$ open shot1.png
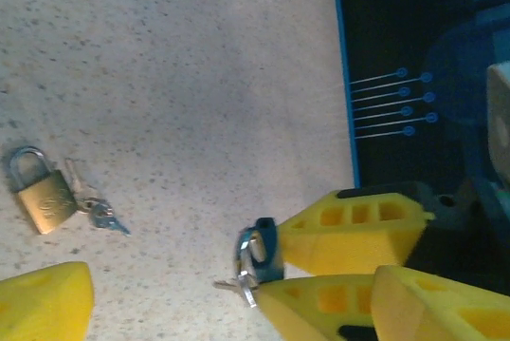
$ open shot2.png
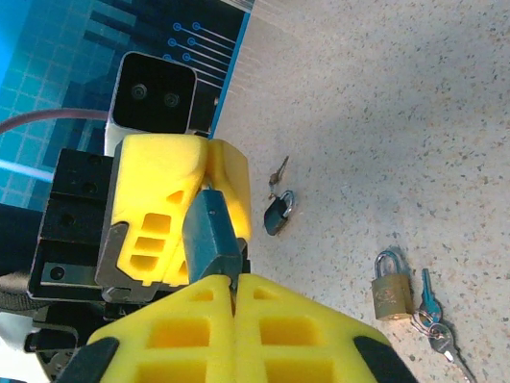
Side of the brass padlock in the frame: right.
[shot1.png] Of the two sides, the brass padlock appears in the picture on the left.
